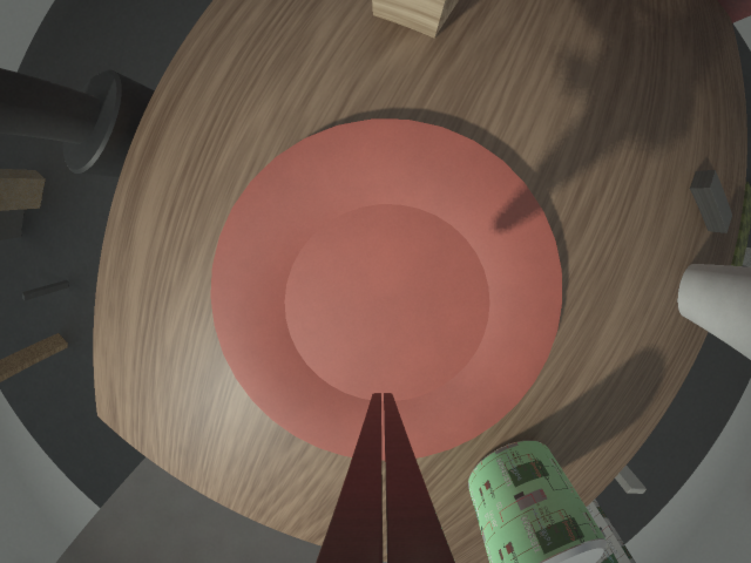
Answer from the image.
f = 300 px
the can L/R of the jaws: right
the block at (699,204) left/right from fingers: right by 0.289 m
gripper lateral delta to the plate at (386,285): right by 0.003 m
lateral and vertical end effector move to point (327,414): left by 0.033 m and down by 0.065 m
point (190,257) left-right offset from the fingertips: left by 0.125 m
